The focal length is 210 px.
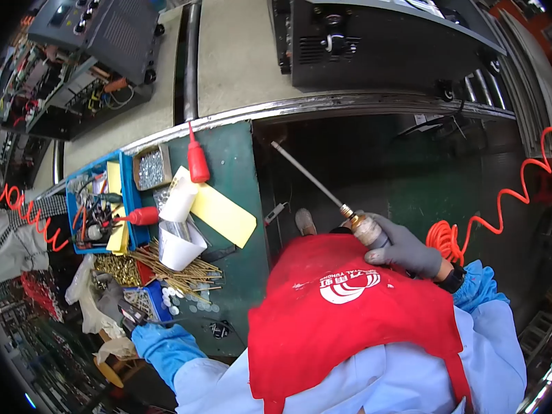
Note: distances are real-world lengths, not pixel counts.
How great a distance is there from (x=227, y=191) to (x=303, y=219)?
30.78 inches

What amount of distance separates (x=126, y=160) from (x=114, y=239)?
221 mm

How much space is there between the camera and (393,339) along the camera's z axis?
0.483 feet

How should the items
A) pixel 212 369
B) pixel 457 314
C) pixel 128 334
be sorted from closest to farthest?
1. pixel 457 314
2. pixel 212 369
3. pixel 128 334

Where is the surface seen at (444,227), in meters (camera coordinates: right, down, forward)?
(0.360, 0.047, 0.349)

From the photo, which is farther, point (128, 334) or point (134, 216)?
point (134, 216)

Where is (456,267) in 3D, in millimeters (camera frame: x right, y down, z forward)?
(305, 106, 252)

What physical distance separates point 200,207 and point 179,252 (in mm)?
129

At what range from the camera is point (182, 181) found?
0.499 metres

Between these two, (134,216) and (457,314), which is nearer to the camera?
(457,314)

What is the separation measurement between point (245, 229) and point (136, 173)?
1.175 ft

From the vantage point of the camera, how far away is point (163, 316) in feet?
1.669

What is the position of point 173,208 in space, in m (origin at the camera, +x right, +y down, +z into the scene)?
(-0.259, 0.006, 0.491)

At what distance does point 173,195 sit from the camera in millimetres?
497

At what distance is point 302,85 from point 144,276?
0.688m

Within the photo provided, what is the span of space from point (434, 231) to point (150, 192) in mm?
716

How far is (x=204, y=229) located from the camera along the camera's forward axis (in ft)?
1.731

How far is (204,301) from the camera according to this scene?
54.3 cm

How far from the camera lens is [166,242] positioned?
0.456 meters

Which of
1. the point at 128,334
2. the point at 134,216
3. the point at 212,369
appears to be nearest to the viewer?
the point at 212,369

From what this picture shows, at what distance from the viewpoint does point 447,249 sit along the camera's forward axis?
0.337 metres

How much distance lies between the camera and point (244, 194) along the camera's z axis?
51.0 centimetres
